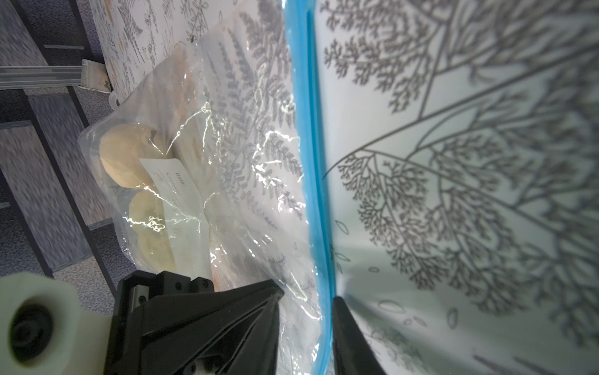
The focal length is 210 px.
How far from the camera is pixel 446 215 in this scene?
5.5cm

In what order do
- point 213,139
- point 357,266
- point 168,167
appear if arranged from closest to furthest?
point 357,266 < point 213,139 < point 168,167

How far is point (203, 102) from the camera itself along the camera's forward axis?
150 mm

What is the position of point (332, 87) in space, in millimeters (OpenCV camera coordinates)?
(10, -31, 69)

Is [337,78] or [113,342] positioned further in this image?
[113,342]

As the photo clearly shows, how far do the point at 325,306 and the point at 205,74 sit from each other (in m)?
0.149

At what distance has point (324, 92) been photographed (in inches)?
2.81

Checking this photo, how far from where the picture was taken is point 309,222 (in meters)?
0.098

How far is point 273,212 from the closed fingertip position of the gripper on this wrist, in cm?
5.1

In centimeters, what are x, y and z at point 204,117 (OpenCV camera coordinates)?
(-7.3, -5.0, 15.7)

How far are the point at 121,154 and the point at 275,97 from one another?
0.220 meters

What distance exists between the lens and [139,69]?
27.5 centimetres

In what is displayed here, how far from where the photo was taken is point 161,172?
20.2 cm

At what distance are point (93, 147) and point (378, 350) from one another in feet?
1.078

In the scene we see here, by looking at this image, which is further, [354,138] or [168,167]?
[168,167]

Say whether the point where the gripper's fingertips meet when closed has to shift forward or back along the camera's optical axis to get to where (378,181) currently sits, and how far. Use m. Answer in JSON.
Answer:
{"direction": "back", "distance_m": 0.029}

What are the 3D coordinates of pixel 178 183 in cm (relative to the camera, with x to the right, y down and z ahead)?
(-12.4, -0.5, 20.9)

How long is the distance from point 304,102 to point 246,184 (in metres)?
0.078

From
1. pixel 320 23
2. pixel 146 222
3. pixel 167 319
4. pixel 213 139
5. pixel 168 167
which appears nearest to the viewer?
pixel 320 23

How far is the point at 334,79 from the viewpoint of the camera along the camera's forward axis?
6.7 cm

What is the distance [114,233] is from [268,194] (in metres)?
0.732

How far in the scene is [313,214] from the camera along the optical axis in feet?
0.308

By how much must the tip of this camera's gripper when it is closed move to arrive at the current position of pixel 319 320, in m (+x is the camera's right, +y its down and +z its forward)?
(0.009, 0.022, 0.029)

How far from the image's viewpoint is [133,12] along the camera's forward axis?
0.210 m

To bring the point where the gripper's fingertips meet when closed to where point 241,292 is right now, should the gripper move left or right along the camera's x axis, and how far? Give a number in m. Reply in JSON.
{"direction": "left", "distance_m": 0.040}

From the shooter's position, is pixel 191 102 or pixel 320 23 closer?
pixel 320 23

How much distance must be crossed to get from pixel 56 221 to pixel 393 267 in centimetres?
83.2
